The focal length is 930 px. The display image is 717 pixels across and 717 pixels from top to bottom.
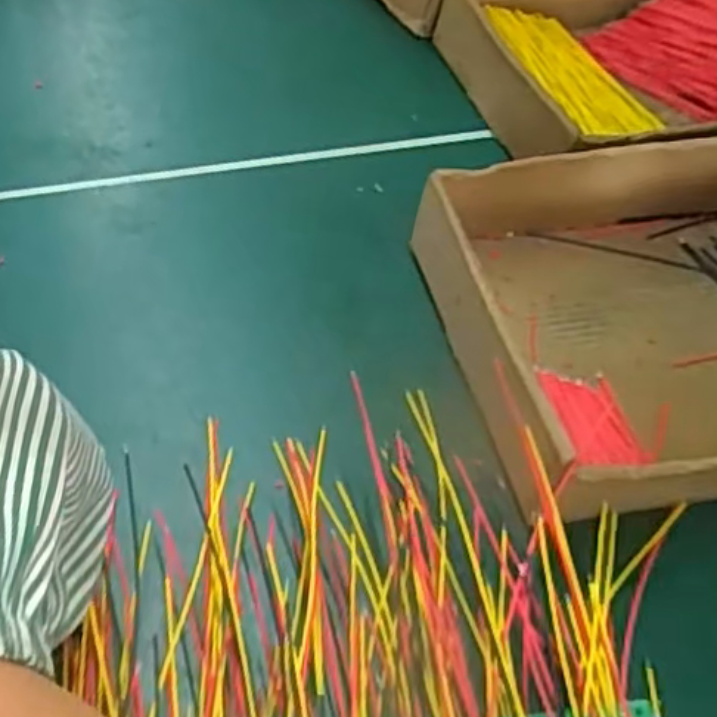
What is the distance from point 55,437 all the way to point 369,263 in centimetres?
22.6

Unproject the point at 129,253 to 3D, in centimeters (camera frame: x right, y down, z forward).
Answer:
(-10.4, -4.8, 40.8)

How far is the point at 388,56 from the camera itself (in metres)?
0.515

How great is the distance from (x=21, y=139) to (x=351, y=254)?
0.179m

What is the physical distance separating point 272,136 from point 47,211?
0.121m

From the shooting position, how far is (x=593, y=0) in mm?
539

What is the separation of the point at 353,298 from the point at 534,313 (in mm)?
76

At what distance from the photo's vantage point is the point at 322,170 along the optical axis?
45.8 centimetres

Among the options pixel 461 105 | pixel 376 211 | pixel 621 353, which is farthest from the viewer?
pixel 461 105

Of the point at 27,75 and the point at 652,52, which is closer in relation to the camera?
the point at 27,75

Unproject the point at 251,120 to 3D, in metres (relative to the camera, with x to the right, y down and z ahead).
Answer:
(-0.055, -0.124, 0.469)

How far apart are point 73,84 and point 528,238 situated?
0.252m

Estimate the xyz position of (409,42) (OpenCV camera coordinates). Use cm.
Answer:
(2.9, -18.4, 52.8)

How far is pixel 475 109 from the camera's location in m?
0.491

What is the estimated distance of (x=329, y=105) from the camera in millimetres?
481

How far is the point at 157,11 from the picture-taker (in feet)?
1.729

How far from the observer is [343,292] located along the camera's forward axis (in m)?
0.411

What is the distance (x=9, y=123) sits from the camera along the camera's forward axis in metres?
0.449

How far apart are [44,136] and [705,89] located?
0.349 m

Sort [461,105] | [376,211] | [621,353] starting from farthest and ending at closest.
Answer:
[461,105] → [376,211] → [621,353]

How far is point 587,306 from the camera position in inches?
16.36

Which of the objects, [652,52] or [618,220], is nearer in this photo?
[618,220]
